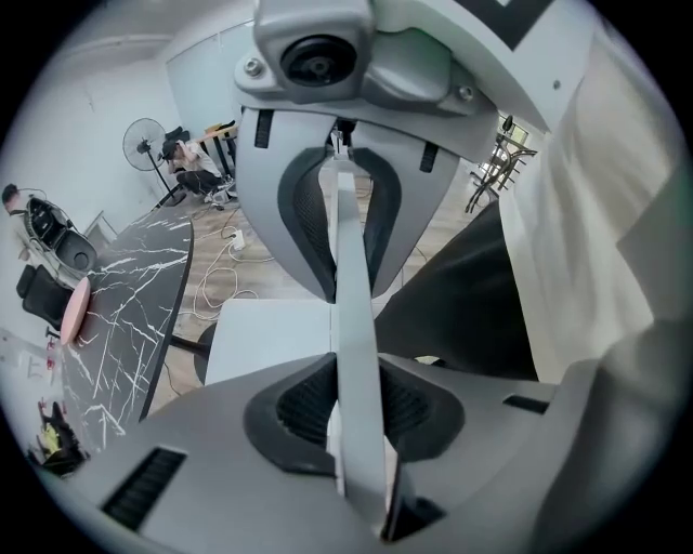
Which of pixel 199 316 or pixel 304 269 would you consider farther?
pixel 199 316

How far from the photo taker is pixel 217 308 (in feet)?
2.919

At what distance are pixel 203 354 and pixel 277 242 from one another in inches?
33.27

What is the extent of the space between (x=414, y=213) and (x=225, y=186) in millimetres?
2403

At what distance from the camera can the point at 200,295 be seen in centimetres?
92.6

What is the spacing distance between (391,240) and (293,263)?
2.85 inches

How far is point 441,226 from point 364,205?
0.774 m

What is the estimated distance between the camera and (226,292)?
3.149 ft

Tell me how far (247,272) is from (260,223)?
3.765 ft

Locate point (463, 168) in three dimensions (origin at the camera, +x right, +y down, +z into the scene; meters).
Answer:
(2.331, -2.174, 2.544)

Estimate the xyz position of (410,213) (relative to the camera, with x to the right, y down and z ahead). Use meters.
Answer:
(0.046, -0.046, 0.112)

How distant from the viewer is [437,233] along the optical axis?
135.5cm

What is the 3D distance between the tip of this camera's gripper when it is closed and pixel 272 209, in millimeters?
123

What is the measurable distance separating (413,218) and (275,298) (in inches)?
39.71

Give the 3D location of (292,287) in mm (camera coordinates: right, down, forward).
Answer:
(-355, 75, 1016)

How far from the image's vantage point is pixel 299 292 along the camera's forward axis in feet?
3.273

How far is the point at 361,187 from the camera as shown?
1728 millimetres

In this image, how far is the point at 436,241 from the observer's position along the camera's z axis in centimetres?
128.9

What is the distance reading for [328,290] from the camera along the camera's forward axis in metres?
0.124

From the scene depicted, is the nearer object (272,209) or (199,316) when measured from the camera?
(272,209)

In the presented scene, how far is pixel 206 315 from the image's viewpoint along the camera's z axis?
33.70 inches

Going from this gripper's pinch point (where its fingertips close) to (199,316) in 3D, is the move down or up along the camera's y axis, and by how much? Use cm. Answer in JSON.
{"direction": "down", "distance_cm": 21.7}

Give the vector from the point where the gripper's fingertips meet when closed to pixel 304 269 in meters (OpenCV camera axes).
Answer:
(-0.040, -0.058, 0.007)
